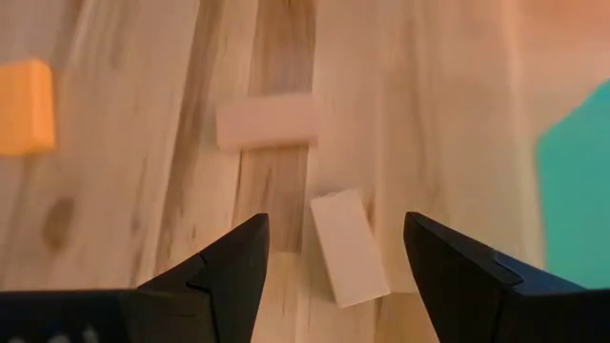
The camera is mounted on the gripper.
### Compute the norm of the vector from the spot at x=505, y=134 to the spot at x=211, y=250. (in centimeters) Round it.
As the crow flies, the spot at x=505, y=134 to the spot at x=211, y=250 is 20 centimeters.

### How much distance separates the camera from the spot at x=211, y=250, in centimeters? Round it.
The spot at x=211, y=250 is at a depth of 8 centimeters.

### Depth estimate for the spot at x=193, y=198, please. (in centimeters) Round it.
The spot at x=193, y=198 sits 20 centimeters from the camera.

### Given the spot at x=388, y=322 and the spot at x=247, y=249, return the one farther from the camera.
Of the spot at x=388, y=322 and the spot at x=247, y=249, the one sitting further away is the spot at x=388, y=322.

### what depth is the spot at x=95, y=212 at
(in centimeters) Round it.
The spot at x=95, y=212 sits 19 centimeters from the camera.

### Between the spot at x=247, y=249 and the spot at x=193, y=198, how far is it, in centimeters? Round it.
The distance separating the spot at x=193, y=198 and the spot at x=247, y=249 is roughly 13 centimeters.

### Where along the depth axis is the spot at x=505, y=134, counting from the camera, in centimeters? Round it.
The depth of the spot at x=505, y=134 is 20 centimeters.

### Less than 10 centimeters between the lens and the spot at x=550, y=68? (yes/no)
no

